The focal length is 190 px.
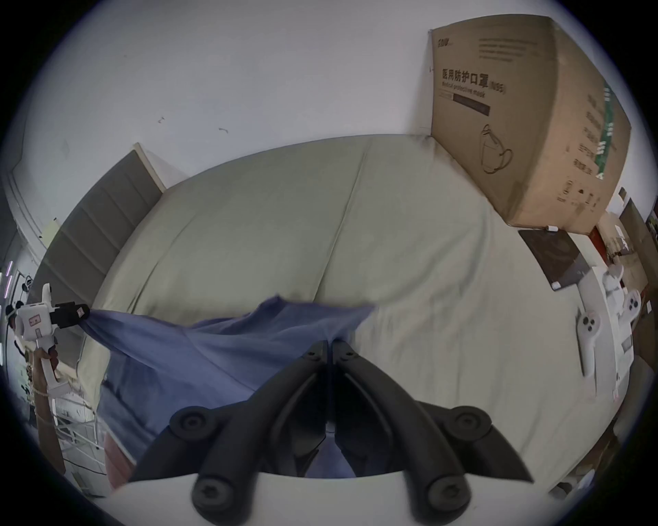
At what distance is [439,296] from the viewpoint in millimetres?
250

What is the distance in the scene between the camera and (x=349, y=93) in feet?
1.841

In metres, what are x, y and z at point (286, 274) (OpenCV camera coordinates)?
(-0.070, 0.019, 0.315)

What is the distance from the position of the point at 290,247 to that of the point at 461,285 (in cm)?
29.6

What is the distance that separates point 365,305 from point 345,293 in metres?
0.035

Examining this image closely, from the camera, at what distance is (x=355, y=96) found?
569 millimetres

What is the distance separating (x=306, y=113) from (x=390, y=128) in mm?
352

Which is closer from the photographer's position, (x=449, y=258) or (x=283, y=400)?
(x=283, y=400)

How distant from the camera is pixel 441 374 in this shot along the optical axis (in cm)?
18.9

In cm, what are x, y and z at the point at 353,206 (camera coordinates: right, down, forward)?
(5.2, -11.8, 39.3)

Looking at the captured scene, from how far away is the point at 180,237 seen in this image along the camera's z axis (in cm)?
45.8

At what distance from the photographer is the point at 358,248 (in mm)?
325

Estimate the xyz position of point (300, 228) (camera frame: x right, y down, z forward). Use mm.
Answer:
(-56, -68, 377)

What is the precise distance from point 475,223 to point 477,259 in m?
0.098

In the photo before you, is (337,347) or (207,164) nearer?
(337,347)

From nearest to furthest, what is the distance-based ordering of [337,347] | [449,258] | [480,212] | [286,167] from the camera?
[337,347]
[449,258]
[480,212]
[286,167]

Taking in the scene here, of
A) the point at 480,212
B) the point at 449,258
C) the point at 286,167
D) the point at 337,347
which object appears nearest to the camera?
the point at 337,347

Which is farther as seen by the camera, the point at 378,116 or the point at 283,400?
the point at 378,116

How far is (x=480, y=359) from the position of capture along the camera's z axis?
185 mm

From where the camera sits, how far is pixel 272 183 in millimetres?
522

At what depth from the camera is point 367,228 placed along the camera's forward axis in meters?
0.349

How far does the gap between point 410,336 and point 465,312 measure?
0.307 ft

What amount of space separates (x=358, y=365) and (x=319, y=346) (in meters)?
0.030
